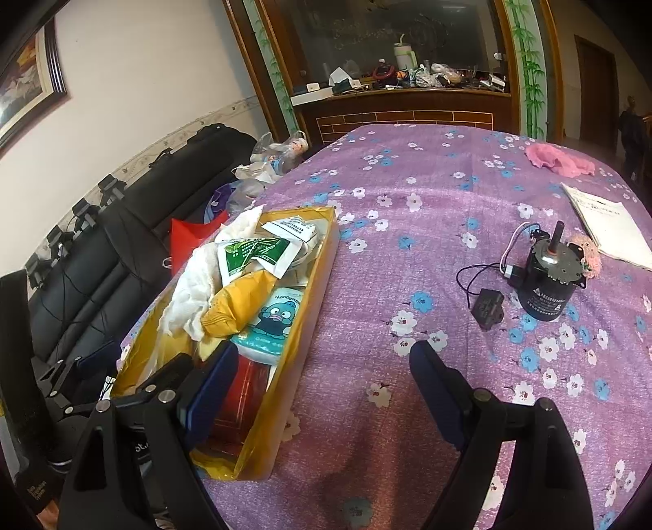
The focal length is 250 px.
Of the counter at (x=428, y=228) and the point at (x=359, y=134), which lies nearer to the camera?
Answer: the counter at (x=428, y=228)
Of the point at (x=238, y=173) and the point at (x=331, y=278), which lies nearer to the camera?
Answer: the point at (x=331, y=278)
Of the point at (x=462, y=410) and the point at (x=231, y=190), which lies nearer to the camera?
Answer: the point at (x=462, y=410)
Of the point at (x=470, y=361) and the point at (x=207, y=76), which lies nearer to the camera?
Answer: the point at (x=470, y=361)
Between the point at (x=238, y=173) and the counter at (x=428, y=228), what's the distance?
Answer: 1072 millimetres
